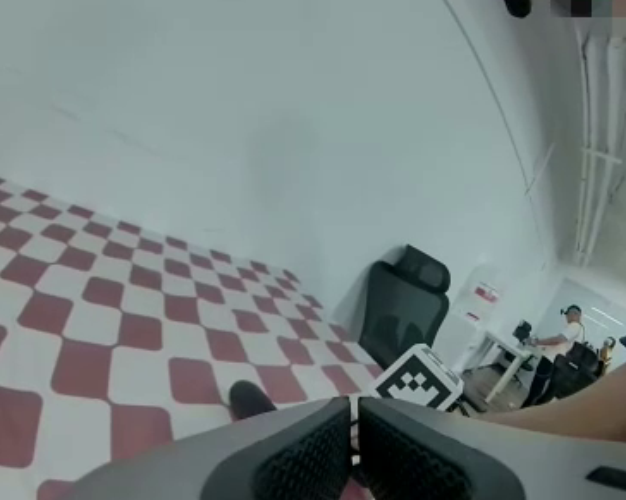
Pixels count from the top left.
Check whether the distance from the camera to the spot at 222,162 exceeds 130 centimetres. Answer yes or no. no
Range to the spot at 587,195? 181.1 centimetres
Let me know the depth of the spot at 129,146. 60.3 centimetres
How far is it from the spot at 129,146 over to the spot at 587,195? 353.7 centimetres
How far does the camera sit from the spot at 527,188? 173.4 centimetres
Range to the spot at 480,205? 146.7 centimetres
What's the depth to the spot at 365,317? 111.9 centimetres
